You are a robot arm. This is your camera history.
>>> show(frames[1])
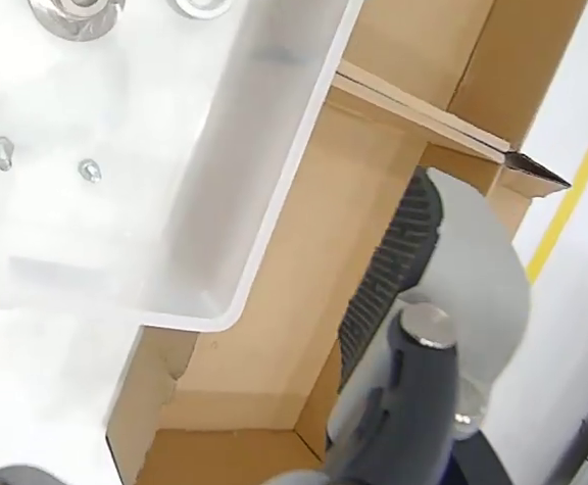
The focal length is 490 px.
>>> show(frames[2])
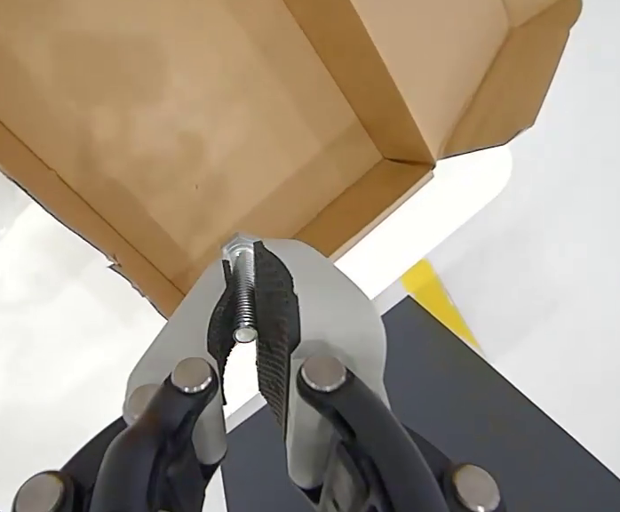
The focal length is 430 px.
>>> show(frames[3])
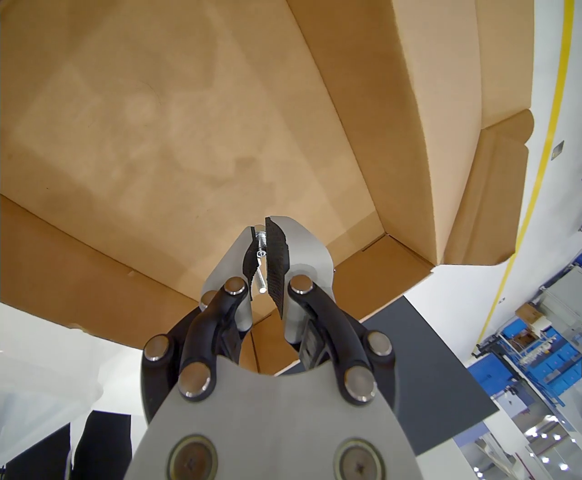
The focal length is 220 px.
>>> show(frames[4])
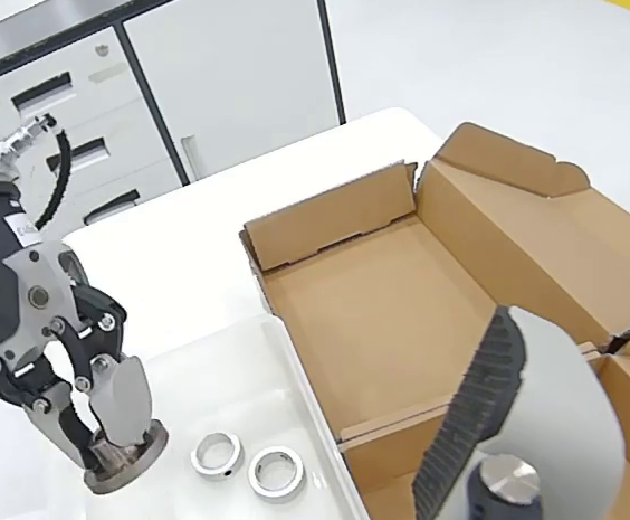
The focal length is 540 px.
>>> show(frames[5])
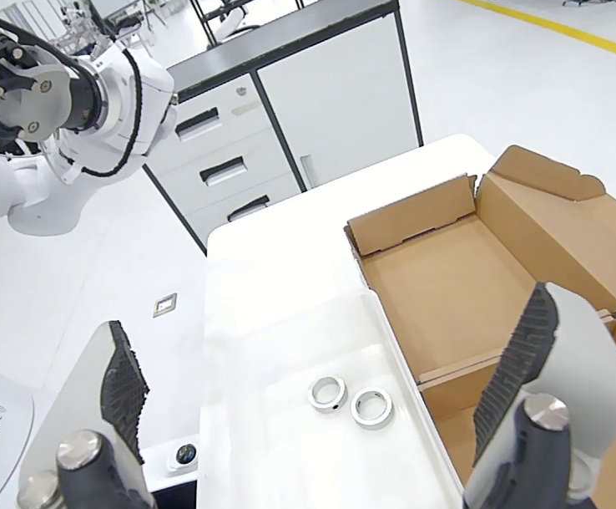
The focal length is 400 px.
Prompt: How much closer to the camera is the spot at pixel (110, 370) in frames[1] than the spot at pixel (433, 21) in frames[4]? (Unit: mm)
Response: 2487 millimeters

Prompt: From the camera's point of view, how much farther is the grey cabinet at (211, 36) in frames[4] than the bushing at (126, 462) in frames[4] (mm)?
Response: 736 millimeters

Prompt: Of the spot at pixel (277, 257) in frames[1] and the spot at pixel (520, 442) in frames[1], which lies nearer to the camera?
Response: The spot at pixel (277, 257) in frames[1]

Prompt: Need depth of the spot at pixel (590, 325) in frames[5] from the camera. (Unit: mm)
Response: 81 millimeters

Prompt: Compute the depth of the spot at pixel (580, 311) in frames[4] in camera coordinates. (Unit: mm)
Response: 468 millimeters

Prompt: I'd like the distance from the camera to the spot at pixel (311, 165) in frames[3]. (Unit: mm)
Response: 177 millimeters

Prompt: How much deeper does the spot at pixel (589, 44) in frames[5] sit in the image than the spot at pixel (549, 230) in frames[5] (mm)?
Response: 1927 millimeters

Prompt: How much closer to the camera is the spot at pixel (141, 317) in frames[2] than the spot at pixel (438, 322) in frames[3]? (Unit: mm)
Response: 2392 millimeters

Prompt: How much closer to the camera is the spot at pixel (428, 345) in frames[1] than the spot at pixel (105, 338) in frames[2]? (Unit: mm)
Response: 261 millimeters

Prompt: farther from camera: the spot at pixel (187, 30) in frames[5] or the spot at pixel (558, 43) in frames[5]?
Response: The spot at pixel (187, 30) in frames[5]

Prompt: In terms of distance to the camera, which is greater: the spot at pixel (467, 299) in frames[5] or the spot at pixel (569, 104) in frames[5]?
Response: The spot at pixel (569, 104) in frames[5]

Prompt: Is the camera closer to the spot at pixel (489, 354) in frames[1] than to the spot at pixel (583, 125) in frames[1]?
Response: Yes

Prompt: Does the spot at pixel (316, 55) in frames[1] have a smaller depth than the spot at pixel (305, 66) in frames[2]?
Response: Yes

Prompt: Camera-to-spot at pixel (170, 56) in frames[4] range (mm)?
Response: 1007 millimeters

